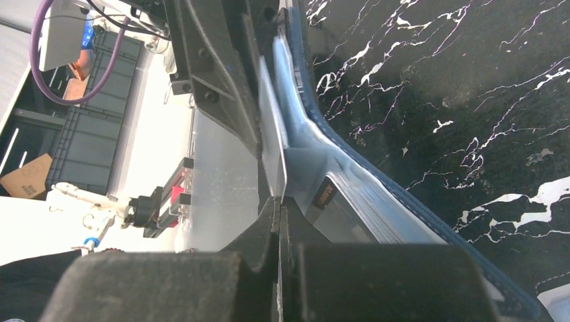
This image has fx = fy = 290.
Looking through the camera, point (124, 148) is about 218.6 centimetres away.
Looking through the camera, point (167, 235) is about 96.3 centimetres away.
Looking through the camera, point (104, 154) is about 209.7 centimetres away.
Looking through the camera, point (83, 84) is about 225.3 centimetres away.
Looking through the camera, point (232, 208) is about 52.5 centimetres away.
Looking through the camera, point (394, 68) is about 26.9 centimetres away.
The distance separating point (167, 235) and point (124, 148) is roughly 151.5 centimetres.
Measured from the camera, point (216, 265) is 3.3 centimetres away.
